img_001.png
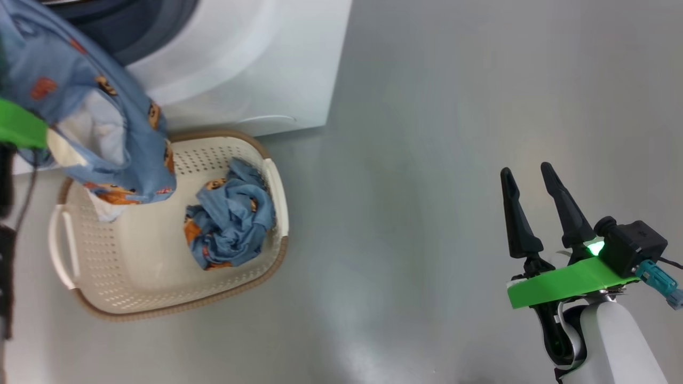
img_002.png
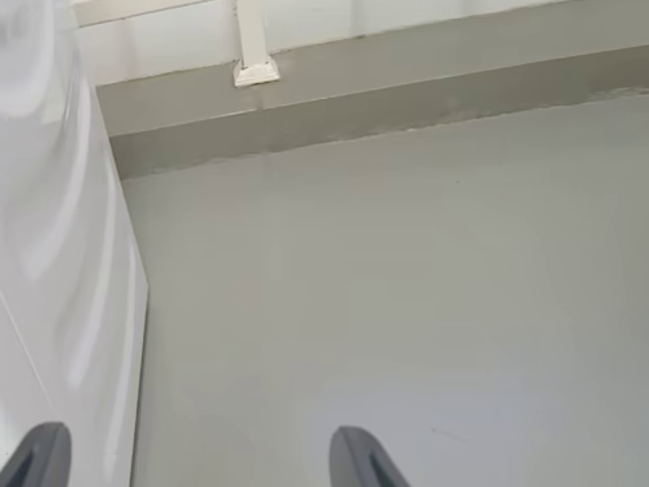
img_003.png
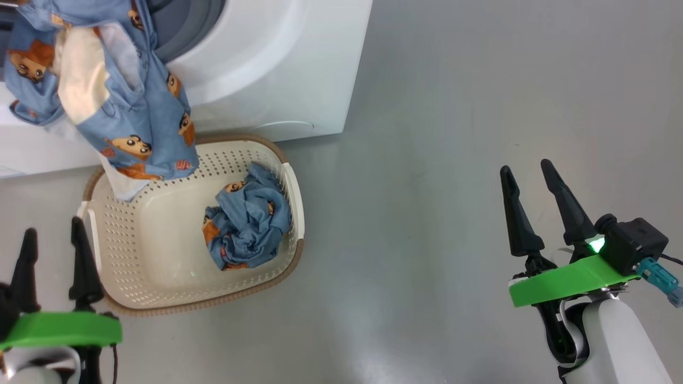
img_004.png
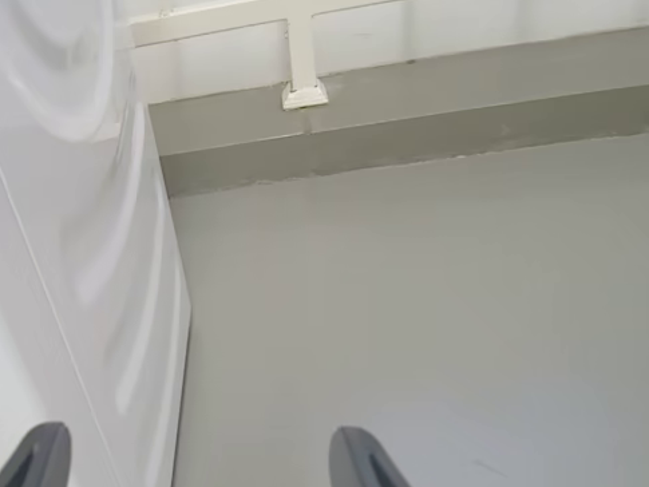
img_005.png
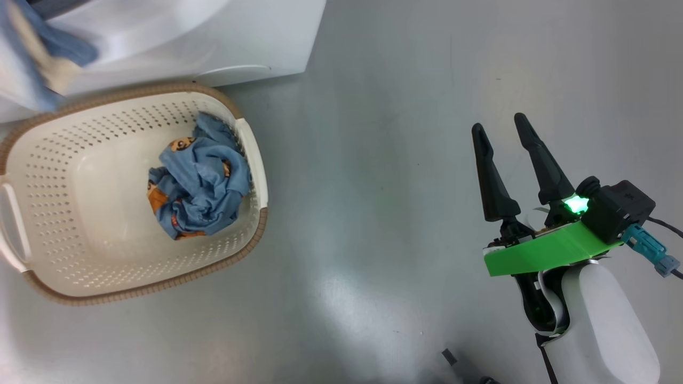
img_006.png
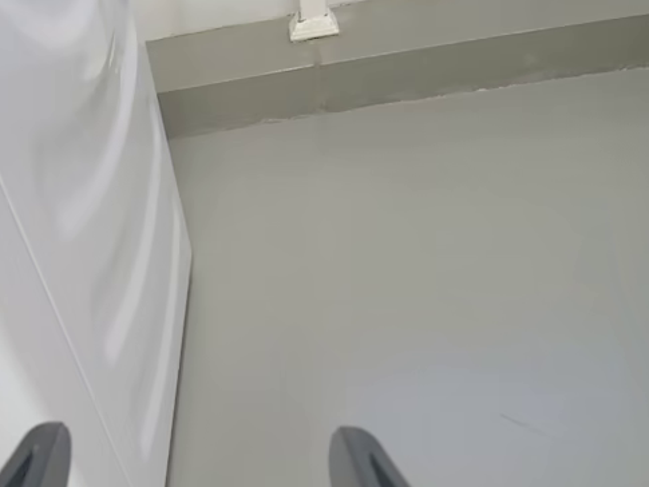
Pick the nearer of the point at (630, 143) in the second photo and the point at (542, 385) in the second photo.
The point at (542, 385) in the second photo
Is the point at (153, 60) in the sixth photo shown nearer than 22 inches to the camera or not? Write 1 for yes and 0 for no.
0
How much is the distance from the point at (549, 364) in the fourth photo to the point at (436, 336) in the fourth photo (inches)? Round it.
About 4 inches
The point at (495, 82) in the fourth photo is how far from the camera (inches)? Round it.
About 37 inches
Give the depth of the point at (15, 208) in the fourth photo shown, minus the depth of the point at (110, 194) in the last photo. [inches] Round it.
-5 inches
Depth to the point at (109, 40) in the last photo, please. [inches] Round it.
About 17 inches
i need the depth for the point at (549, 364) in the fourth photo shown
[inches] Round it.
About 23 inches
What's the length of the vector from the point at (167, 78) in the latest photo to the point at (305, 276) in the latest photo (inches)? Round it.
About 15 inches
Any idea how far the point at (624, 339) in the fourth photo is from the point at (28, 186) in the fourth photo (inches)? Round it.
About 20 inches
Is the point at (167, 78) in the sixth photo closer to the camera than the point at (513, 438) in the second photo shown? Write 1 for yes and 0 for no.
0
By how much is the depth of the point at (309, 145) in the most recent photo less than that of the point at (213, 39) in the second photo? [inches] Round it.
6 inches
